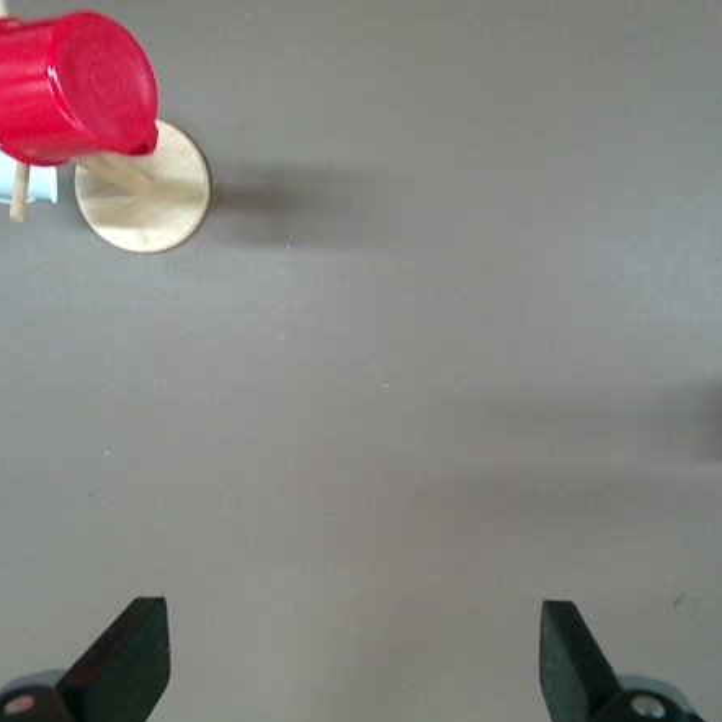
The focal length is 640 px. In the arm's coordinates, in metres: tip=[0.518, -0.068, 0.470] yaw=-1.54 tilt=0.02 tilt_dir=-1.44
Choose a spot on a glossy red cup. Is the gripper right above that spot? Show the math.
Glossy red cup: at (54, 85)
Where the gripper would land: (376, 420)
Gap right in the picture ~ -0.148 m
Gap up in the picture ~ 0.205 m
Picture right, in the arm's axes = (cos(yaw), sin(yaw)) = (cos(-1.54), sin(-1.54)) = (0.031, -1.000)
Picture up, in the arm's axes = (-sin(yaw), cos(yaw)) = (1.000, 0.031)
Move = gap right * picture right + gap up * picture up = -0.148 * (0.031, -1.000) + 0.205 * (1.000, 0.031) = (0.200, 0.154) m
Target = tip + move = (0.518, -0.068) + (0.200, 0.154) = (0.718, 0.086) m
Distance to move = sqrt(0.200**2 + 0.154**2) = 0.252 m
Lined up (within 0.02 m)? 0.252 >= 0.02, so no
